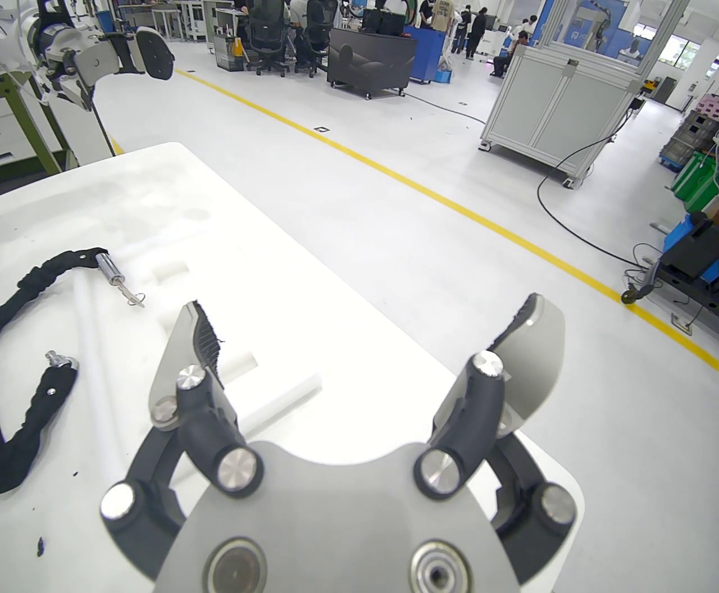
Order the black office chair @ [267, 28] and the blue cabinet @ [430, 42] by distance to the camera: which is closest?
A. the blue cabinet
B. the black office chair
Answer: B. the black office chair
